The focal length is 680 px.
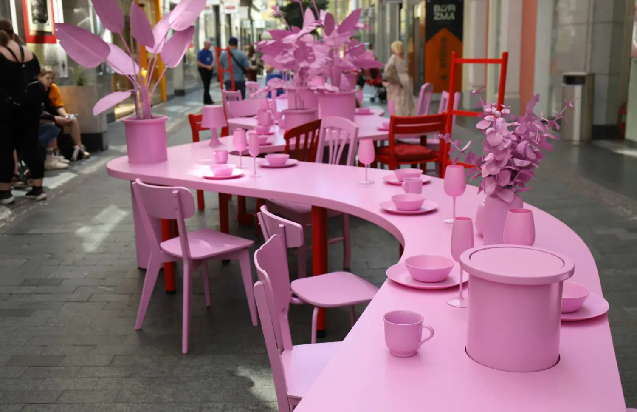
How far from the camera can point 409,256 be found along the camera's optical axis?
2.18 meters

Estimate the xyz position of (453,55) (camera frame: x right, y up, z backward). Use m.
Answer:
(0.80, 0.88, -4.03)

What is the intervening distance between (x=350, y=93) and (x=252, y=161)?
128 centimetres

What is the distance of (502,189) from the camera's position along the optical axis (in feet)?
6.98

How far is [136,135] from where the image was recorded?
410cm

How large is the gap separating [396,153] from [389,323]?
14.4ft

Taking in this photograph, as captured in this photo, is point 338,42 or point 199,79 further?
point 199,79

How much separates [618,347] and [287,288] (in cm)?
190

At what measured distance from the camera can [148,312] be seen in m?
3.86

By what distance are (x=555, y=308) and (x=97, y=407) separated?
208 centimetres

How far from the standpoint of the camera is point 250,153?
12.2 ft

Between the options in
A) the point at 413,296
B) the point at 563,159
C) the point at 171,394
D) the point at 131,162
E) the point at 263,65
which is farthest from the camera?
the point at 263,65

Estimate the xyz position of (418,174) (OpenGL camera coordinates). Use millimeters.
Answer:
(502, 156, -3438)

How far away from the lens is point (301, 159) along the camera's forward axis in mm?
4754

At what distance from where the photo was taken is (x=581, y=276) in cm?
197

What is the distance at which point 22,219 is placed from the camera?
5.99 m

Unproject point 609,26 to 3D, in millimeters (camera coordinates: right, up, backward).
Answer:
(4056, 2507, -9547)

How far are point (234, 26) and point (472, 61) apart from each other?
37863 millimetres

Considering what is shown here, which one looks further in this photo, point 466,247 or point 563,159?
point 563,159

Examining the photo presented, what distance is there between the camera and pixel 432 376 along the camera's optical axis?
1436mm

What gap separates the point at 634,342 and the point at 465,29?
1398 cm

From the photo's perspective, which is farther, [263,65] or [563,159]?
[263,65]

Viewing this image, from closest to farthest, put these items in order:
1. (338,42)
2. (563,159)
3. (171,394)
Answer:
(171,394) < (338,42) < (563,159)
